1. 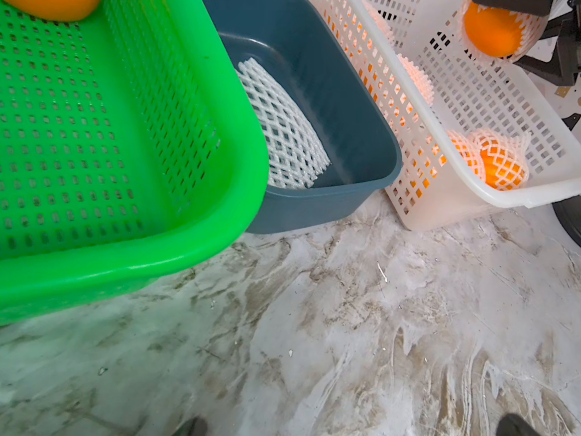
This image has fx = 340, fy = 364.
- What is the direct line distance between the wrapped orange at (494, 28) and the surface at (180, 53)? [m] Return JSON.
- {"result_m": 0.273}
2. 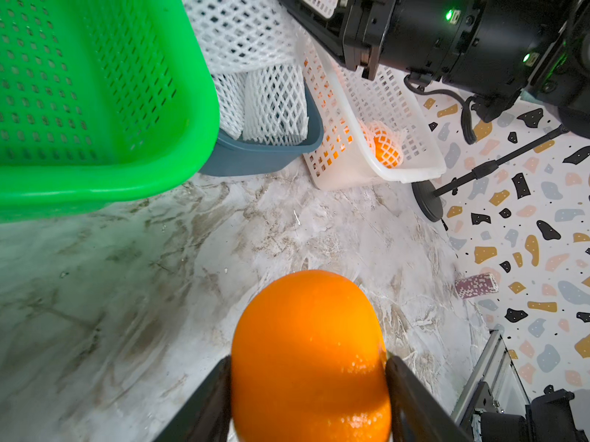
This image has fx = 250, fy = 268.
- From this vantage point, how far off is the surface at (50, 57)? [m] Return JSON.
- {"result_m": 0.192}
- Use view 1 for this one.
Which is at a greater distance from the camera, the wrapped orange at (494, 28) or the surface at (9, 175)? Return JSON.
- {"result": "wrapped orange at (494, 28)"}
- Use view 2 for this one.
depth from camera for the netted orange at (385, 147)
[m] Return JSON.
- {"result_m": 0.356}
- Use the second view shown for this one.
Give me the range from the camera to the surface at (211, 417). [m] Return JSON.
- {"result_m": 0.071}
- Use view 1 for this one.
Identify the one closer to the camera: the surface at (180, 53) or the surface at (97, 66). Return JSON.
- {"result": "surface at (180, 53)"}
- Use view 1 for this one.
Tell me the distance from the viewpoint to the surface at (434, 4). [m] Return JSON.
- {"result_m": 0.464}
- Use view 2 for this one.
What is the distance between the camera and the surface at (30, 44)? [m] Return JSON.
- {"result_m": 0.189}
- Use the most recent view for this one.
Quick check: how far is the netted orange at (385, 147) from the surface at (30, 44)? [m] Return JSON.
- {"result_m": 0.358}
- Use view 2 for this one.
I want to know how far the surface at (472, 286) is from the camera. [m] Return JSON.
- {"result_m": 0.486}
